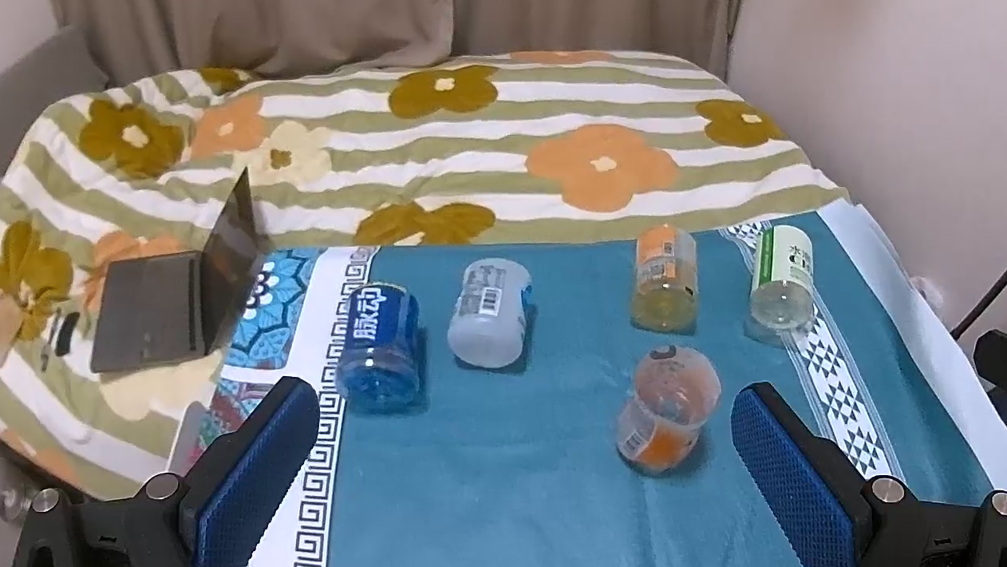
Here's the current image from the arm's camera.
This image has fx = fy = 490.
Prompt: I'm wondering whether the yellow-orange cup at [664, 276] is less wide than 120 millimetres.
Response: yes

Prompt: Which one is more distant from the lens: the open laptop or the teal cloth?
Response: the open laptop

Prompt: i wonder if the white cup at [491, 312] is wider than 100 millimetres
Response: no

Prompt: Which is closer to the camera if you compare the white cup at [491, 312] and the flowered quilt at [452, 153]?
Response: the white cup

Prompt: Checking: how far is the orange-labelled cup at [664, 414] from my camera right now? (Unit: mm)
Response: 282 millimetres

